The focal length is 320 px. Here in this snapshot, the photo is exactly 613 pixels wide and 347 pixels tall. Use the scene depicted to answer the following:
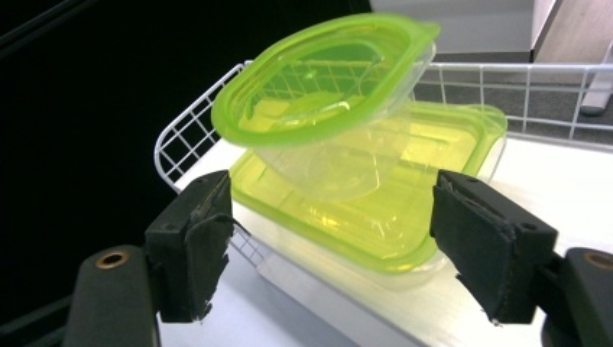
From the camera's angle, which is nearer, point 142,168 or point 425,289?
point 425,289

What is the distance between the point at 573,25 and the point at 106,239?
2.228 m

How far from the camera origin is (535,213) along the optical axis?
0.173m

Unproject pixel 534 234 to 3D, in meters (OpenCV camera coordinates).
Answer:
(0.048, 0.013, 0.065)

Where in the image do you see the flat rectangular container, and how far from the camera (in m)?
(376, 210), 0.165 m

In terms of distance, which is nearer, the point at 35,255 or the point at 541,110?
the point at 35,255

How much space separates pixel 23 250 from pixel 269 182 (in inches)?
45.53

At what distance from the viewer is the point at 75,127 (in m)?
0.964

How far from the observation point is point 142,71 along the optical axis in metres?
1.045

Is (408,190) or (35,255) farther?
(35,255)

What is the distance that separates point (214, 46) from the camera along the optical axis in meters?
1.185

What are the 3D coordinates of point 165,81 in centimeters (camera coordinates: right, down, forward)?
(-49.5, -32.2, 110.3)

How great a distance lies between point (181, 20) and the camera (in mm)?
1083

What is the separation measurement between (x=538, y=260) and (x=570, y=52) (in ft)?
5.947

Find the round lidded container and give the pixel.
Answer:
(328,93)

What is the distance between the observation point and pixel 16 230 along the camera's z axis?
0.939 meters

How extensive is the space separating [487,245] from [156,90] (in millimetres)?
1202

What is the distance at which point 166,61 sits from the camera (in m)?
1.089

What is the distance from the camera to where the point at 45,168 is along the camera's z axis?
37.06 inches
